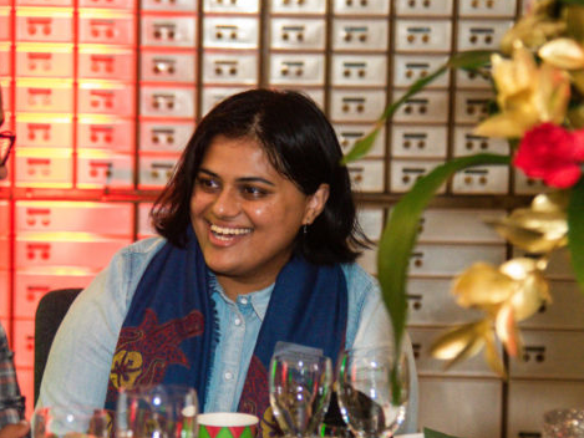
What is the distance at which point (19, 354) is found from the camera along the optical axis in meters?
4.22

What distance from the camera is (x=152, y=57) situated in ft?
13.9

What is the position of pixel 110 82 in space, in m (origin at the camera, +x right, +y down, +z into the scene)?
(-0.68, -0.51, 4.22)

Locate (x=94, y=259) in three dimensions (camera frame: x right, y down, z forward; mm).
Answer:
(-748, 152, 4234)

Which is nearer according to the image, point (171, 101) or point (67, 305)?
point (67, 305)

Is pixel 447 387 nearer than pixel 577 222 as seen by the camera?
No

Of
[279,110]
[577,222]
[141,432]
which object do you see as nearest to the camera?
[577,222]

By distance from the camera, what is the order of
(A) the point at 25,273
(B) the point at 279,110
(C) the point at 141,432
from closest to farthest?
(C) the point at 141,432 → (B) the point at 279,110 → (A) the point at 25,273

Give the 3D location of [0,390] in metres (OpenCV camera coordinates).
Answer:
(-0.49, 0.29, 1.86)

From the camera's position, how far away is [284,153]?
2.39 metres

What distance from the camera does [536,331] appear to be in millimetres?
4349

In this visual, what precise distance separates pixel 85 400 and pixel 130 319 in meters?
0.21

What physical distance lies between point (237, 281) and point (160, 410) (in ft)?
3.88

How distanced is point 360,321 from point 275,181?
38 cm

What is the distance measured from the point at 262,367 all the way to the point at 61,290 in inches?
21.0

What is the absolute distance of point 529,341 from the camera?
4.36 meters

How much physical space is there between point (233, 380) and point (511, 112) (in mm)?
1369

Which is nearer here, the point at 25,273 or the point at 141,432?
the point at 141,432

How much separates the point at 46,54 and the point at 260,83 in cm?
81

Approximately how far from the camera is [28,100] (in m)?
4.19

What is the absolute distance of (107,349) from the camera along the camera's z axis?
2.36m

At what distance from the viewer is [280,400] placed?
4.98 ft

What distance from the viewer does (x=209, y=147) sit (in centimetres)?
243
